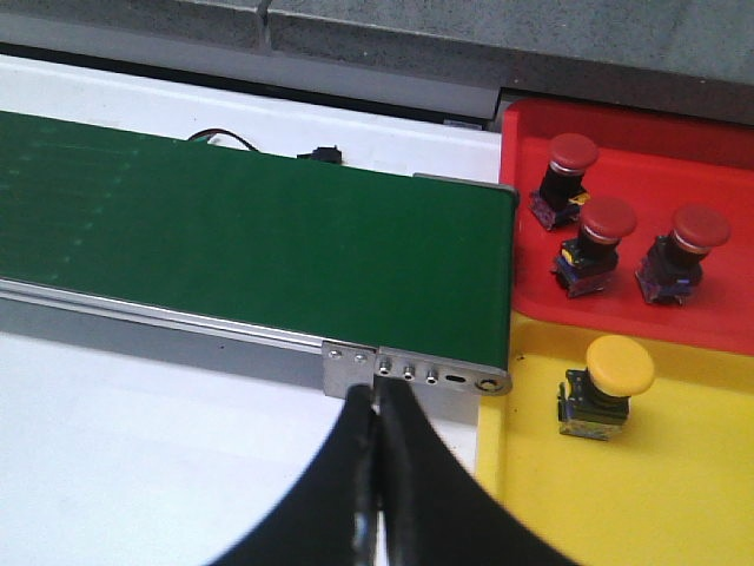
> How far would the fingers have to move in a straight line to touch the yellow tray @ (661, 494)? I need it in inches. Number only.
12.7
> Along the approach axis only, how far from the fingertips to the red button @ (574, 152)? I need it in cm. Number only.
35.0
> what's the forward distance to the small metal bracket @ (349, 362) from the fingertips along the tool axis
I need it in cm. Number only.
21.4
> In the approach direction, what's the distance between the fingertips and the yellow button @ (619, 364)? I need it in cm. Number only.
19.4
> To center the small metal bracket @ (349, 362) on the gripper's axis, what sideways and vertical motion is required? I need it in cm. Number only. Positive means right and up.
[-1.9, -10.7]
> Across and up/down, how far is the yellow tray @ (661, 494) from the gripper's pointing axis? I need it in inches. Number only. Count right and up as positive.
[6.9, -7.4]
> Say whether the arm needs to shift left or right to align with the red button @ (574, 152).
right
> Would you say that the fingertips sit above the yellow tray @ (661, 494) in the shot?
yes
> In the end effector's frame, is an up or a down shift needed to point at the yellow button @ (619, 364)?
down
